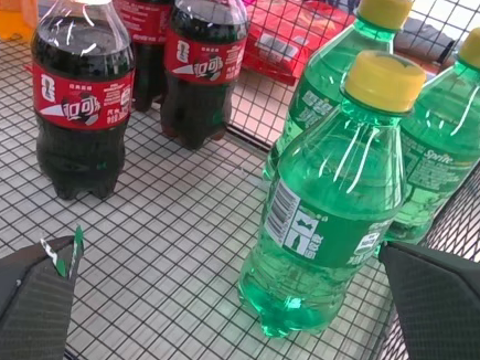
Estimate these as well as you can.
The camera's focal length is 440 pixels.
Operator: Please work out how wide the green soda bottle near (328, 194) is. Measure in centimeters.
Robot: Around 5.8 centimeters, I'd say.
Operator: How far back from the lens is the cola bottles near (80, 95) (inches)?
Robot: That's 10.0 inches.
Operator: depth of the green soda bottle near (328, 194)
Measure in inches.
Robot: 7.6 inches, roughly.
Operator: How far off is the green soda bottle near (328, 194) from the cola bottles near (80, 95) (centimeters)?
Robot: They're about 15.3 centimeters apart.
